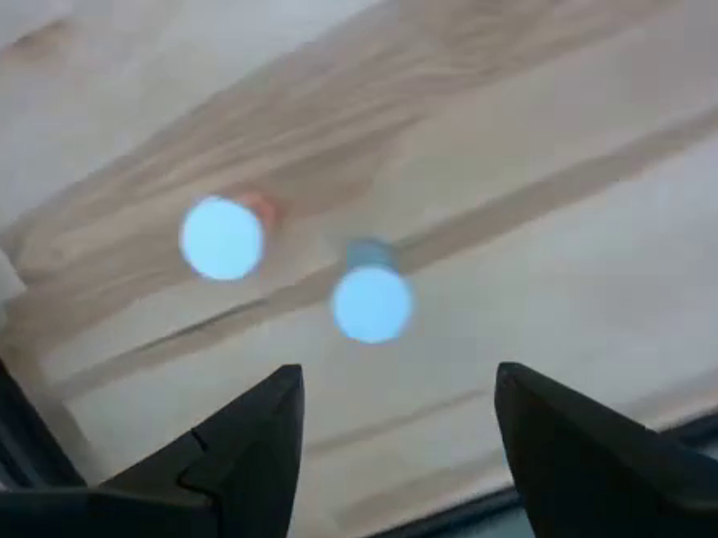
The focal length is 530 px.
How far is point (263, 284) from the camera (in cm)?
23.7
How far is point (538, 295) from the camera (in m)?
0.24
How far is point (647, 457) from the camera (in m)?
0.07
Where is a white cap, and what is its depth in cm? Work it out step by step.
Pixel: (222, 229)
Endpoints: (180, 238), (263, 238)
Span in the image = 263 − 180 = 83 px
Real span ≈ 2.6 cm
Depth = focal length × real span / span in the image = 530 × 2.6 / 83 = 16.6 cm
